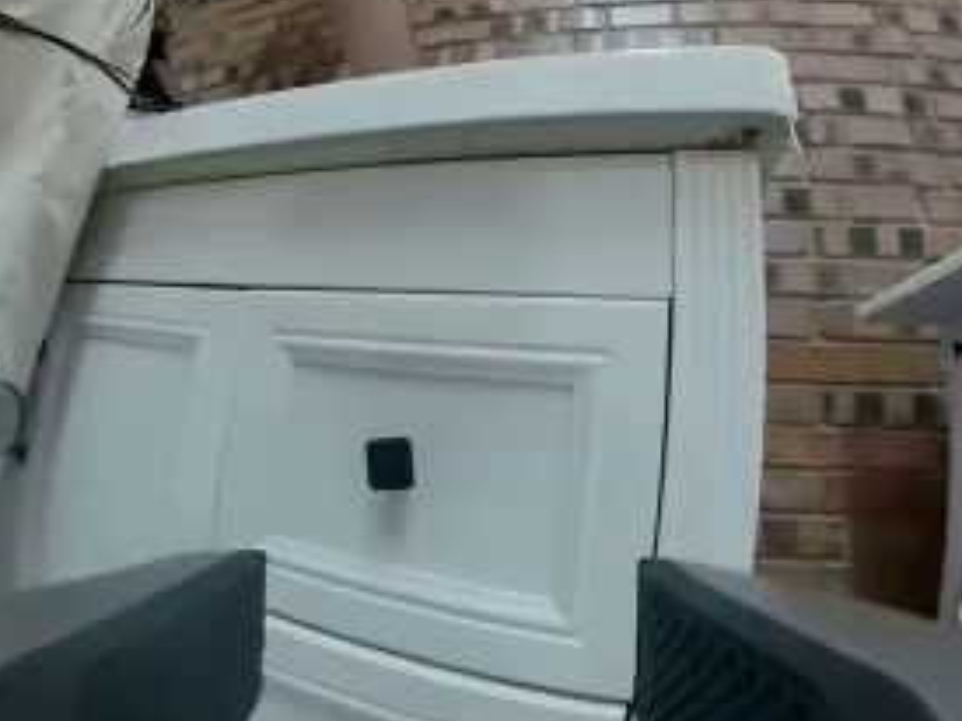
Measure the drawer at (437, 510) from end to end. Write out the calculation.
True size: about 22.0 cm
Edge pixels: (419, 655), (464, 294)
Apparent size = sqrt((464 - 419)^2 + (655 - 294)^2) = 364 px
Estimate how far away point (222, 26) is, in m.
1.293
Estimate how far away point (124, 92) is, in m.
0.444
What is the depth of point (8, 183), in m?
0.355
